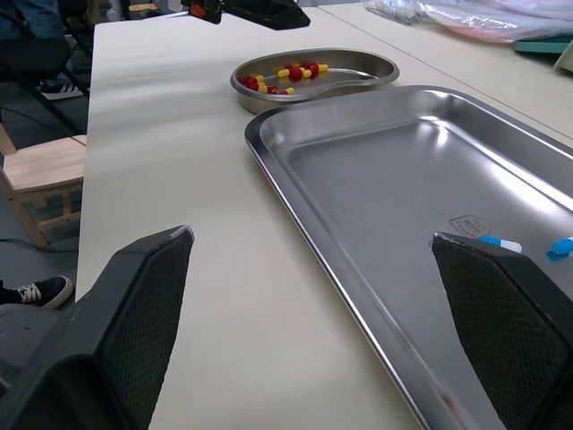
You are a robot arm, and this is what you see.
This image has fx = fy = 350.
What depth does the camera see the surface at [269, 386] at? Close to 5.8 inches.
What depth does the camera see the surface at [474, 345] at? Close to 3.2 inches.
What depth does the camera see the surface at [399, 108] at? Close to 12.4 inches.
